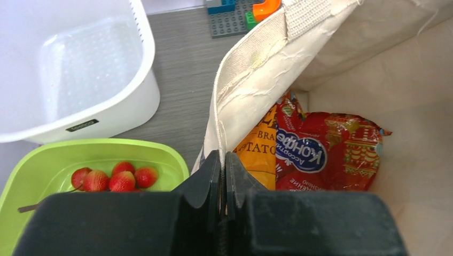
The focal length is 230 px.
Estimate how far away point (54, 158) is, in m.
0.377
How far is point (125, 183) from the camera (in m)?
0.344
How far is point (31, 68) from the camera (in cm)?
46.8
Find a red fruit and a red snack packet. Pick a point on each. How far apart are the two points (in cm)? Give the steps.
Red fruit: pixel (147, 174), depth ≈ 38.5 cm
Red snack packet: pixel (327, 143), depth ≈ 35.4 cm
Gap across the image ≈ 29.3 cm
Depth gap = 38.5 − 35.4 = 3.1 cm
Total distance = √(gap across the image² + depth gap²) = √(29.3² + 3.1²) = 29.5 cm
